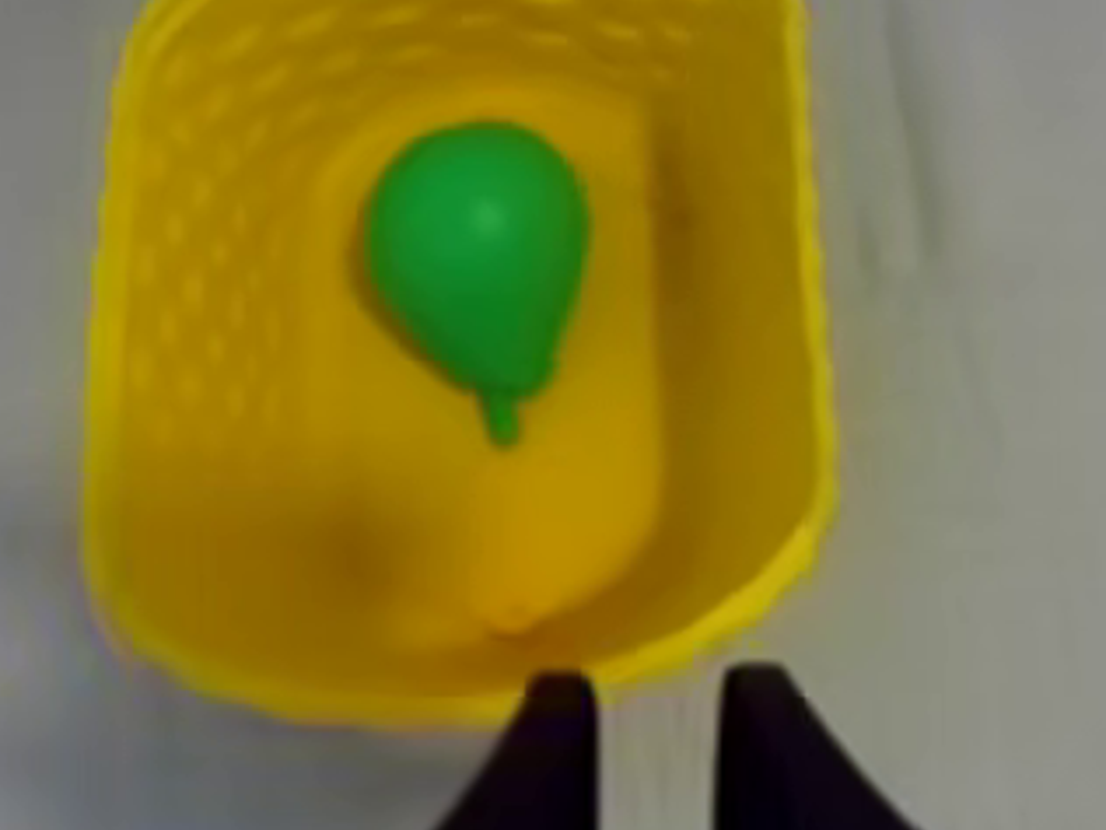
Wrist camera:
Input: need width of the pear
Round it.
Output: 0.07 m.
Input: Can you tell how far the pear is from the camera? Round it.
Output: 0.38 m.
Input: how far away is the basket @ column 180, row 257 from the pear @ column 474, row 239
Round it.
Output: 0.09 m.
